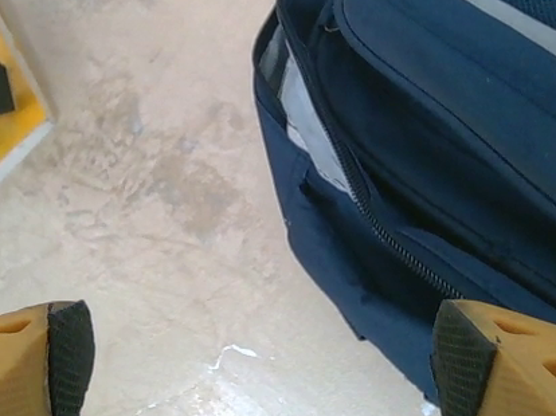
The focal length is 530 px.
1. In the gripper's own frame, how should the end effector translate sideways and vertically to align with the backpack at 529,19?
0.103 meters to the right, 0.025 meters up
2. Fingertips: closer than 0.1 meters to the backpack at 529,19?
no
